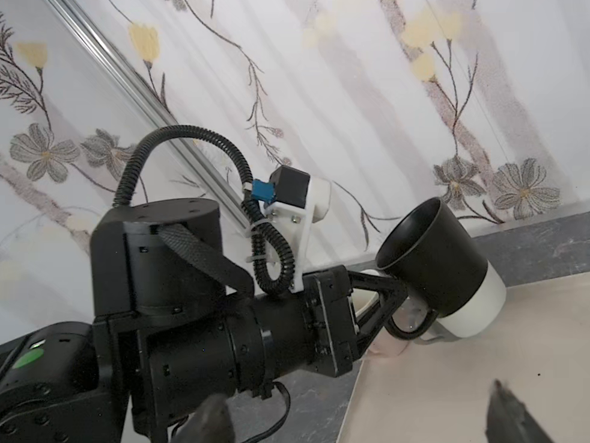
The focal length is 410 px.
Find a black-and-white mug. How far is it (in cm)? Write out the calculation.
Position in the image: (439, 258)
Opposite edges: (421, 298), (474, 241)
Size in the image = sqrt((474 - 421)**2 + (298 - 241)**2) = 78 px
True size ~ 6.8 cm
Depth = focal length * true size / size in the image = 410 * 6.8 / 78 = 35.7 cm
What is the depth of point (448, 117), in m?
0.633
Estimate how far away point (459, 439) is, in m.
0.444
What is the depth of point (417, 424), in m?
0.490
